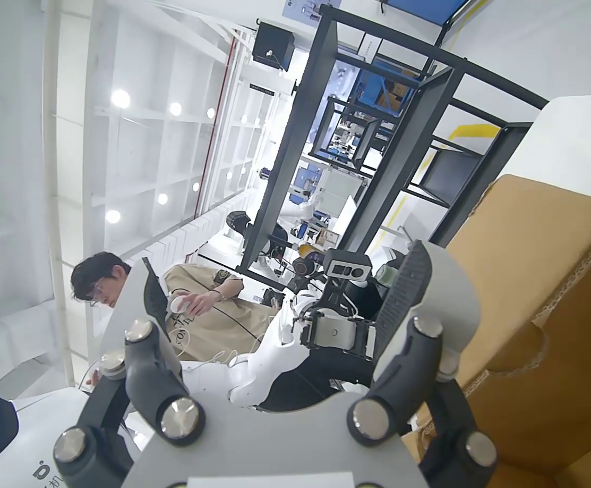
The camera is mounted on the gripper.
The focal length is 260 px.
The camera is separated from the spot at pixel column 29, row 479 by 29.8 cm.
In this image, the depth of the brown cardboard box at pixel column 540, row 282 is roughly 17.6 cm.
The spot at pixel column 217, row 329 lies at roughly 91.8 cm from the camera.
